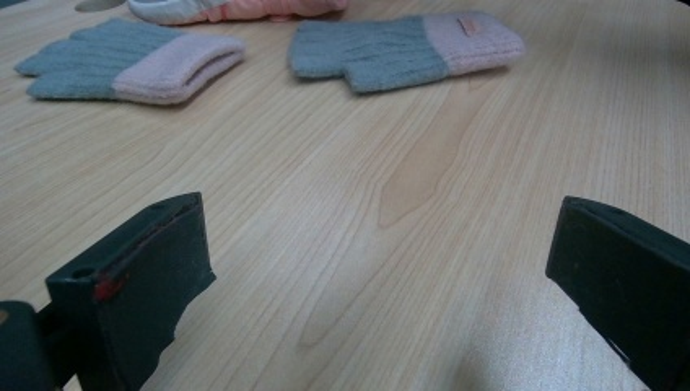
The camera is separated from pixel column 484, row 245 by 145mm.
In this photo, of pixel column 267, row 79 and pixel column 251, row 199, the more distant one is pixel column 267, row 79.
When pixel column 528, row 294 and pixel column 401, row 188 are compared by distance to the camera, the closer is pixel column 528, row 294.
Comparing how far pixel column 544, row 228 and pixel column 56, row 35 are from the camera, the farther is pixel column 56, row 35.
